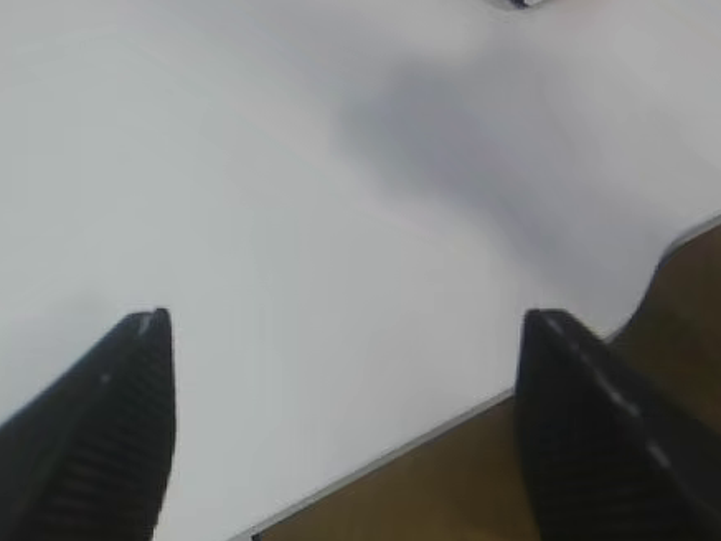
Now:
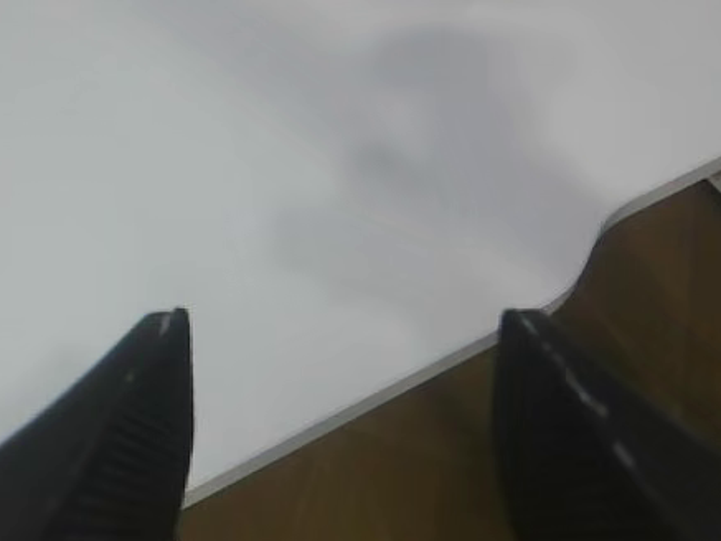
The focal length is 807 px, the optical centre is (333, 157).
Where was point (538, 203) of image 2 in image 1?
[601, 232]
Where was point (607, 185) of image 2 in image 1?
[672, 212]
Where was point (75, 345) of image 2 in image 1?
hidden
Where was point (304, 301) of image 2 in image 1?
[372, 333]
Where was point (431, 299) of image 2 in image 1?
[495, 332]
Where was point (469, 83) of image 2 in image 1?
[531, 104]
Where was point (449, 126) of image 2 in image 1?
[512, 151]
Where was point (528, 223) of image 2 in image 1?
[591, 253]
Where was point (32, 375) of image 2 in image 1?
hidden
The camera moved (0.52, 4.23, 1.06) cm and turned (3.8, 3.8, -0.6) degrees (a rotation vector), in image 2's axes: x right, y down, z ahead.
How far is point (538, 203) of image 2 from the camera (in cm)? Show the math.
Same point in image 1: (601, 232)
Lens distortion: small
Without the rotation = (601, 232) rotated by (-3.8, -3.8, 0.6) degrees = (544, 287)
Disparity in y = 287 − 203 = 84 px
Pixels from centre = 287 − 157 = 130 px
Depth = (focal length × move down − pixels from centre × move ahead) ÷ disparity = (807 × 4.23 − 130 × 1.06) ÷ 84 = (3413.61 − 137.8) ÷ 84 = 3275.81 ÷ 84 = 39.0 cm
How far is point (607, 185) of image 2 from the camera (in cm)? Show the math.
Same point in image 1: (672, 212)
Lens distortion: small
Without the rotation = (672, 212) rotated by (-3.8, -3.8, 0.6) degrees = (612, 267)
Disparity in y = 267 − 185 = 82 px
Pixels from centre = 267 − 157 = 110 px
Depth = (focal length × move down − pixels from centre × move ahead) ÷ disparity = (807 × 4.23 − 110 × 1.06) ÷ 82 = (3413.61 − 116.6) ÷ 82 = 3297.01 ÷ 82 = 40.2 cm
